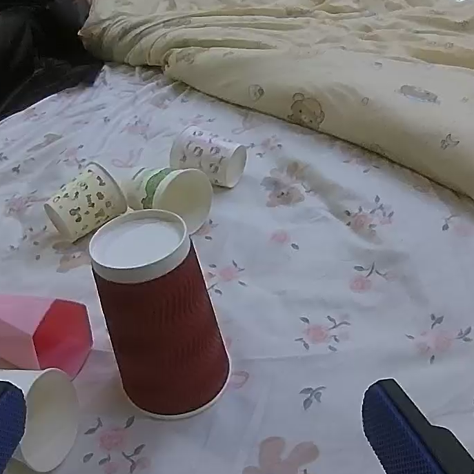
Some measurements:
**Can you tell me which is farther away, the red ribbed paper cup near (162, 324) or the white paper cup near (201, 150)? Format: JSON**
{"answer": "white paper cup"}

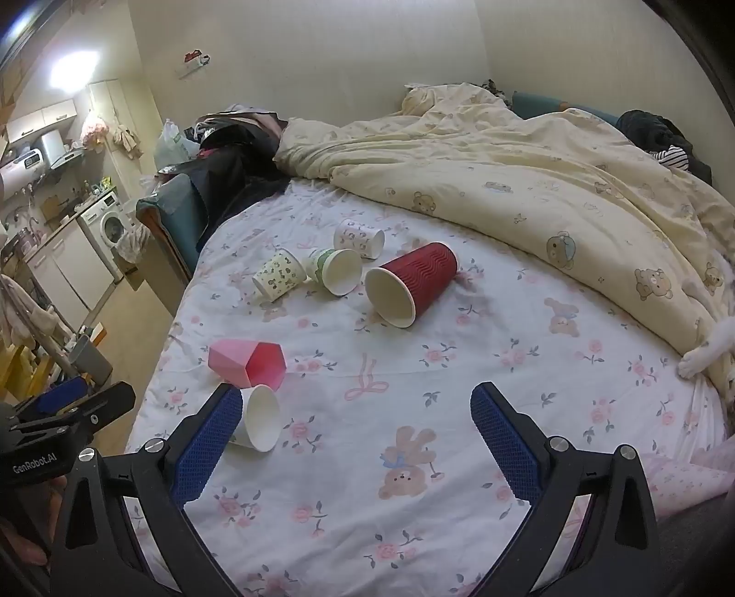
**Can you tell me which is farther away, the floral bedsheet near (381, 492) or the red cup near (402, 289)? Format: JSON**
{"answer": "red cup"}

